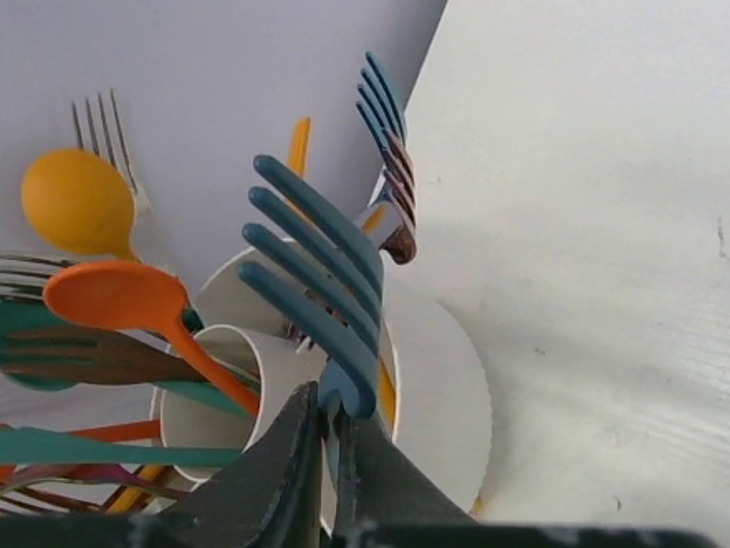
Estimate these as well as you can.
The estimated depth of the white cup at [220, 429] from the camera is 27.4 cm.
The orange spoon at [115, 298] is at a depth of 21.1 cm.
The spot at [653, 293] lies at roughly 27.5 cm from the camera.
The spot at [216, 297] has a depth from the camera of 30.5 cm.
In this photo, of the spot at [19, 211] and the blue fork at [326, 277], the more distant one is the spot at [19, 211].
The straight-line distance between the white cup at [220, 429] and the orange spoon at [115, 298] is 8.9 cm.
